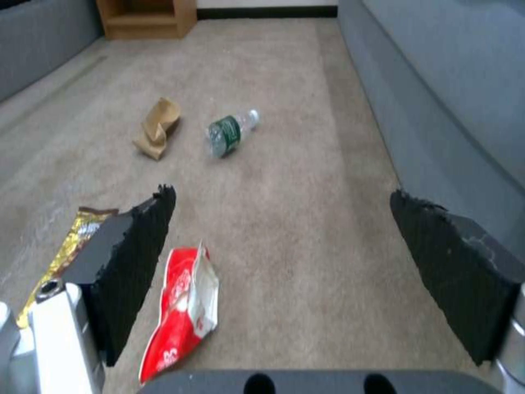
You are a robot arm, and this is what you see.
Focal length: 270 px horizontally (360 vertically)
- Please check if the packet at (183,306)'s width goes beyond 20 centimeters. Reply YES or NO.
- NO
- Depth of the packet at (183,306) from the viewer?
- 36.3 centimeters
